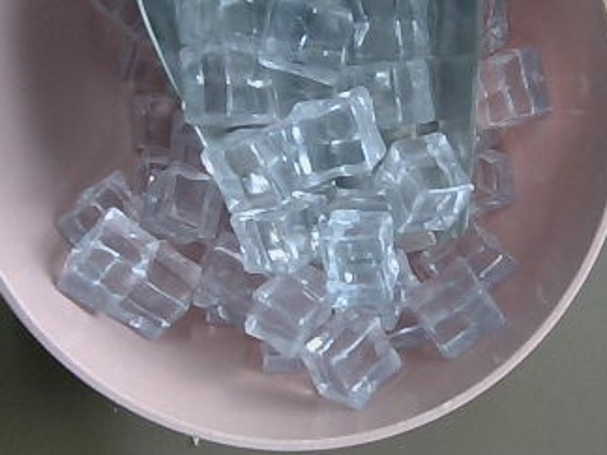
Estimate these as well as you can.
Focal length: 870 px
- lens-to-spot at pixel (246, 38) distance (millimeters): 262
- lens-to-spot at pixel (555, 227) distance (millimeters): 288
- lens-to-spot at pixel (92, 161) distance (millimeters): 322
